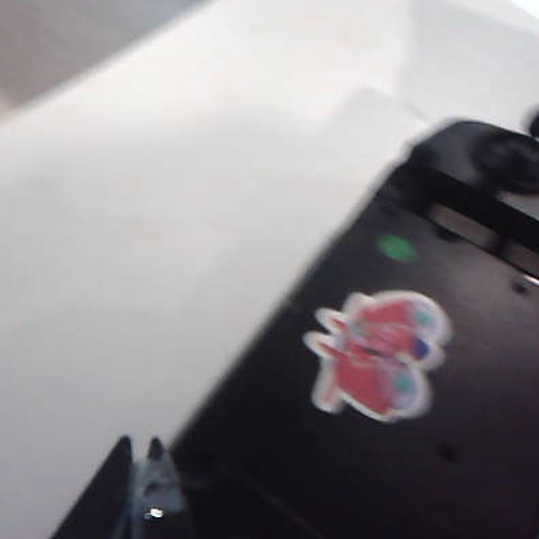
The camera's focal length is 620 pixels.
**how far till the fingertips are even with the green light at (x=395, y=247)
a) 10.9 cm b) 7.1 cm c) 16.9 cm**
a

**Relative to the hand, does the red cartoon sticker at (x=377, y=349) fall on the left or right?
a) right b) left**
a

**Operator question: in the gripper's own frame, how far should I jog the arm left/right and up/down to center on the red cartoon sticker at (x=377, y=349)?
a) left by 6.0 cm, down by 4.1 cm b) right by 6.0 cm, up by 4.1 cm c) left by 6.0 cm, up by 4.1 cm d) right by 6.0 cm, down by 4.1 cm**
d

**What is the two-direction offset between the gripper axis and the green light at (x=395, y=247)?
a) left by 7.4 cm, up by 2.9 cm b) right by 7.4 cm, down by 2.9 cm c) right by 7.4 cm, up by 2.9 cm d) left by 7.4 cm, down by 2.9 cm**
b

